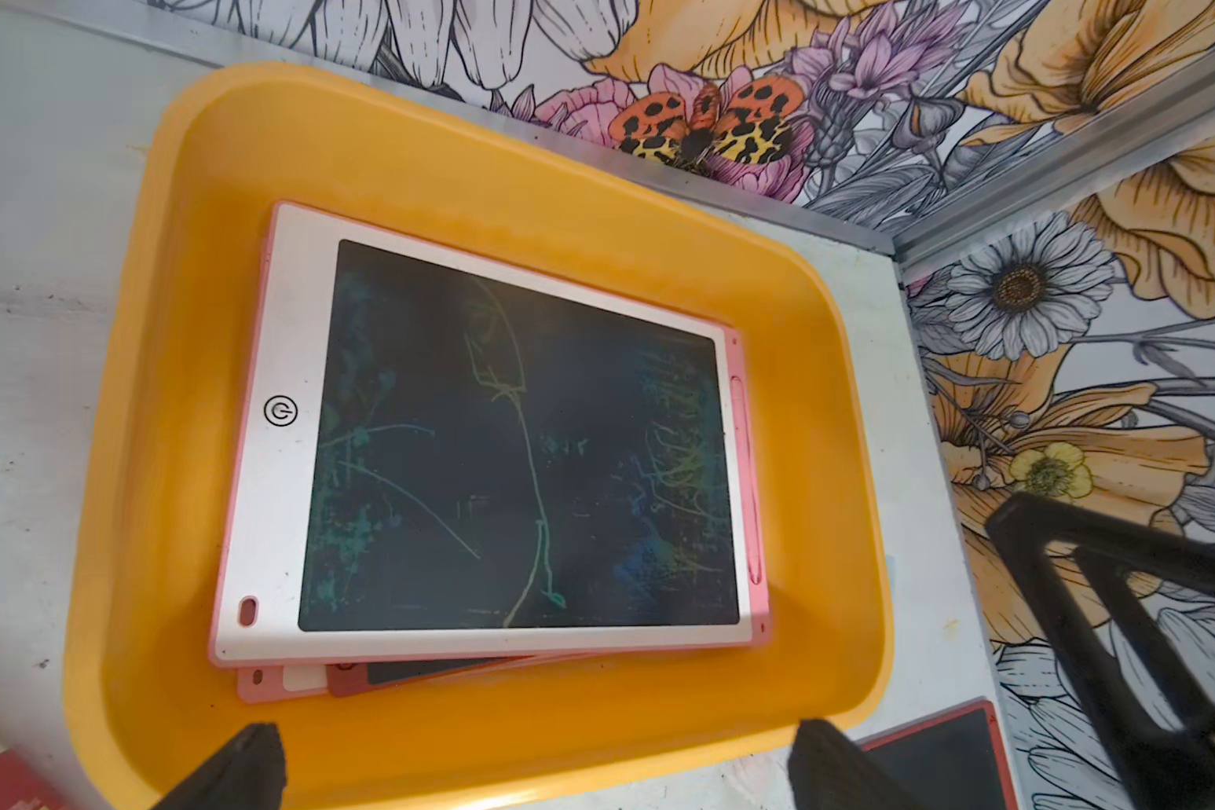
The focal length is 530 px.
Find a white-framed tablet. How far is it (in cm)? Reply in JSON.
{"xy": [493, 466], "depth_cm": 25.7}
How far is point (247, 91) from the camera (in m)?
0.194
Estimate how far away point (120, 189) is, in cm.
23.0
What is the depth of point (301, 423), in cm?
22.5
